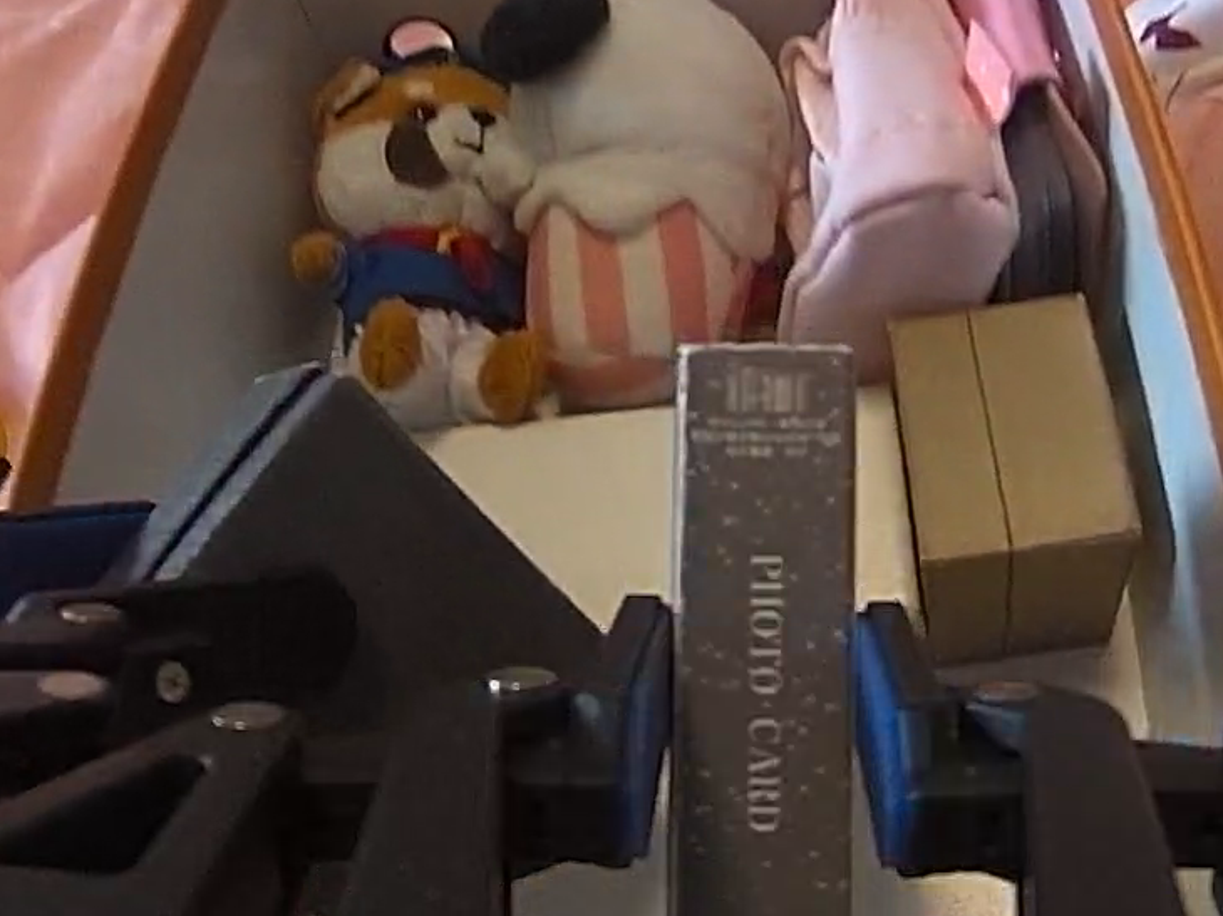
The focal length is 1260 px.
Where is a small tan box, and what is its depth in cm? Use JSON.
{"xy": [1024, 518], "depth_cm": 23.9}
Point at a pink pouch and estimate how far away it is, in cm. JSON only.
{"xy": [903, 223], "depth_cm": 25.5}
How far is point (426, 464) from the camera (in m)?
0.199
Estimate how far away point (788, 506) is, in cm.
14.6
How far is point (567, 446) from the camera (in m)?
0.295
